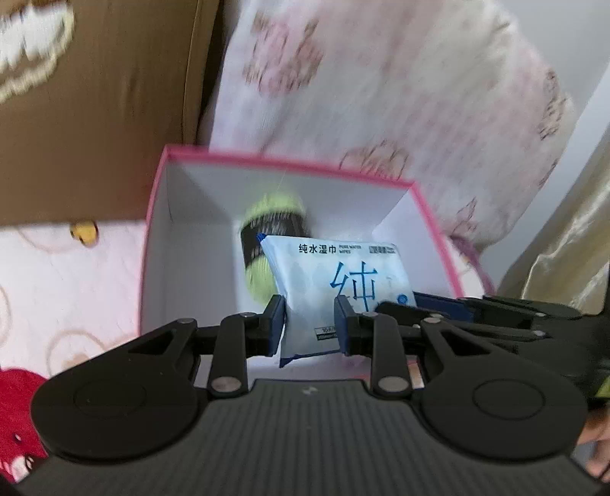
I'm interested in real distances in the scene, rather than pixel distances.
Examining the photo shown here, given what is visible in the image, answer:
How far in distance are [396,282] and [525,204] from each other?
0.47 meters

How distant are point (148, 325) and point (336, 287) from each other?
0.13m

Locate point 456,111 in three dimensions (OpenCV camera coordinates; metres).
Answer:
(0.184, -0.154, 0.294)

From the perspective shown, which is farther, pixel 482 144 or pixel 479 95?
pixel 482 144

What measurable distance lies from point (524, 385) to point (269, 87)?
0.890ft

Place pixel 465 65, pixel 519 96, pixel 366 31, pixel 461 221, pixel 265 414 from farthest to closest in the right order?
pixel 461 221 > pixel 519 96 > pixel 465 65 > pixel 366 31 > pixel 265 414

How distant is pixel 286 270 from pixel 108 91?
21.3 centimetres

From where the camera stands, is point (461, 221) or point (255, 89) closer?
point (255, 89)

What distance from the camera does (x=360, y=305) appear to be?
0.17 meters

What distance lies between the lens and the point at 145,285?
0.17m

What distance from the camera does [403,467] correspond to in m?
0.04

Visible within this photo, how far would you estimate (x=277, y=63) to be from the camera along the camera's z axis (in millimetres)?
221

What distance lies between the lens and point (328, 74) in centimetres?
23.7

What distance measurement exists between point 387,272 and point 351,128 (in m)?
0.17

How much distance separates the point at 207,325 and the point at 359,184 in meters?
0.23

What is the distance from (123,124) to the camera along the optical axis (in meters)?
0.20

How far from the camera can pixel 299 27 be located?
7.81 inches

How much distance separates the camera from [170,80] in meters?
0.20

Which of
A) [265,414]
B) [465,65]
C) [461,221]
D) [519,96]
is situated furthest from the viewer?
[461,221]

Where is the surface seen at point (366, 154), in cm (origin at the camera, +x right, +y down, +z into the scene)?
(6.8, -9.5, 31.8)

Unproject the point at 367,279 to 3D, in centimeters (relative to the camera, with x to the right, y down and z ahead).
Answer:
(3.8, 2.8, 17.9)

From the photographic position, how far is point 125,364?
60 millimetres
